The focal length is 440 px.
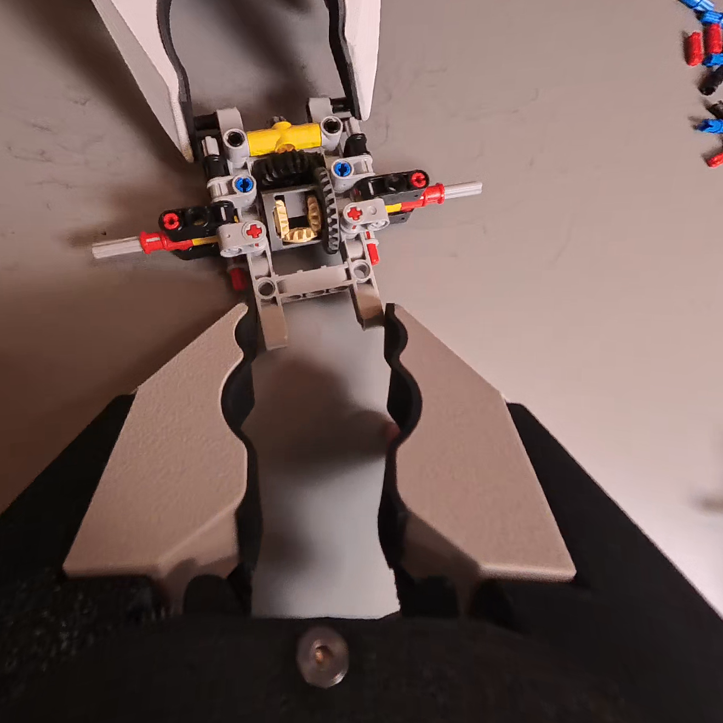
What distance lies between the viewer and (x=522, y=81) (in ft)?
0.641

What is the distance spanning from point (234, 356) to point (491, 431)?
0.194 ft

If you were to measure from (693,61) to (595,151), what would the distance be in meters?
0.073

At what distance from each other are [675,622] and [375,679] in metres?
0.040

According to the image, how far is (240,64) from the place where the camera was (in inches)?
6.57

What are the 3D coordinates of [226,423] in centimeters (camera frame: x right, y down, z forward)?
(-2.7, 1.2, 8.5)

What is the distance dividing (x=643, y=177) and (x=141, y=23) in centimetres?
20.4

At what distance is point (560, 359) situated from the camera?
0.594ft

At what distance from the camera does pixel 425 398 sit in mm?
95

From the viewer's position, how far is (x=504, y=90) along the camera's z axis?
19.3 centimetres

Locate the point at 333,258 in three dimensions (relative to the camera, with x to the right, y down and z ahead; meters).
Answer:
(-0.011, -0.039, 0.163)

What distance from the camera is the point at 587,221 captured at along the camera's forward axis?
193 millimetres

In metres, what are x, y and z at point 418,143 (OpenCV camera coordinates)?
(0.022, -0.090, 0.180)

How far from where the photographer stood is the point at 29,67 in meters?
0.148

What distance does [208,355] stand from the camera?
103 millimetres

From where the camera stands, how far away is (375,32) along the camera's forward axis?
141mm
